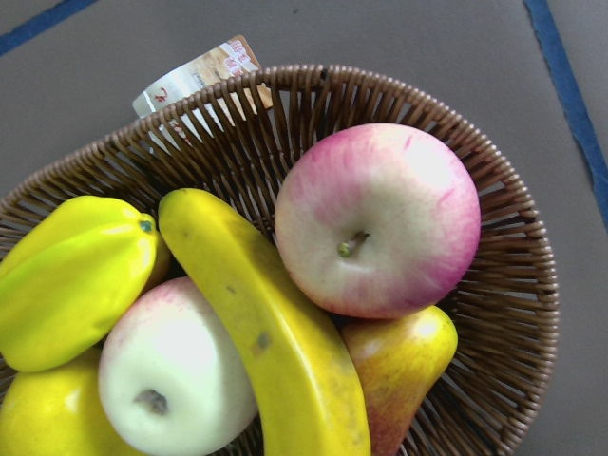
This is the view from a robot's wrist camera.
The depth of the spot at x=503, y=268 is 0.205m.
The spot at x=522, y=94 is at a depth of 0.223m.
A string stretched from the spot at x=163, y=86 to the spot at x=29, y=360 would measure 0.152m.
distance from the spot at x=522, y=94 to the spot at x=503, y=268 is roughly 0.090m
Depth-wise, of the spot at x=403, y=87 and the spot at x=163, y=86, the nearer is the spot at x=403, y=87.
